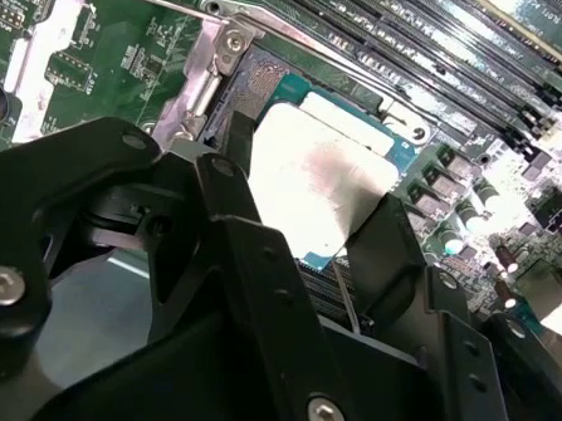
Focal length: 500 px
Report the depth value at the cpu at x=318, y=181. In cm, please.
14.6
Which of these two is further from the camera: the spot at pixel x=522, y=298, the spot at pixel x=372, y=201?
spot at pixel x=522, y=298
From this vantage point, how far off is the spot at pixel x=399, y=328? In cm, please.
11.4
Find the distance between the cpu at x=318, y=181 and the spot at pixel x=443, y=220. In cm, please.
10.5
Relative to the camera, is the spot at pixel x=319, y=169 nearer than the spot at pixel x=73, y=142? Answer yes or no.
No
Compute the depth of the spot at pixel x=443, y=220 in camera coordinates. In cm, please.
22.9
